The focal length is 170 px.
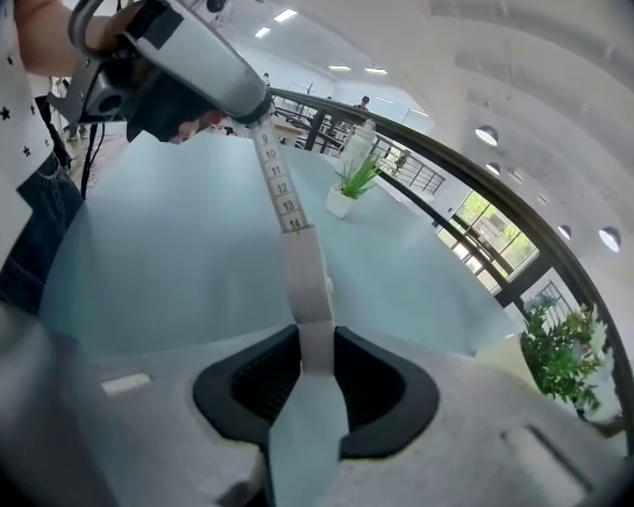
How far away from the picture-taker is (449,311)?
25.7 cm

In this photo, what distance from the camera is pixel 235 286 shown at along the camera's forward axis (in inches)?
6.31

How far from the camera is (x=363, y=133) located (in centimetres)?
44.9

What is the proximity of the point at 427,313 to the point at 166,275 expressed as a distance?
0.33m

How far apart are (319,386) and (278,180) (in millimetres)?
157

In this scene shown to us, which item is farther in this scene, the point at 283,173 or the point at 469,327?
the point at 469,327

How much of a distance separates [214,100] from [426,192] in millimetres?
6909

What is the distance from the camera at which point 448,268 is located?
374 mm

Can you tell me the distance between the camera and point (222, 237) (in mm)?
193

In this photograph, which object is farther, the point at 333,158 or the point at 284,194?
the point at 333,158

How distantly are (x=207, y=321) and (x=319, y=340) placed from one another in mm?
96

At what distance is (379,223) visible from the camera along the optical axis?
382 mm

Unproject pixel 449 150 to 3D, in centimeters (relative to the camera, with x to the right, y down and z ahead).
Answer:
(47.0, -35.7, 47.6)

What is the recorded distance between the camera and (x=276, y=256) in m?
0.21

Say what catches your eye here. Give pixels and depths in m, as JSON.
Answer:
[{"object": "tape", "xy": [278, 185], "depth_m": 0.101}]

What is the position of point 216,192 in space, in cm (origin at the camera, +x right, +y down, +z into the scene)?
(-15.7, -9.4, 24.6)

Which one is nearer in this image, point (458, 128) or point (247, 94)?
point (247, 94)

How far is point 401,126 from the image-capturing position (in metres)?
0.59
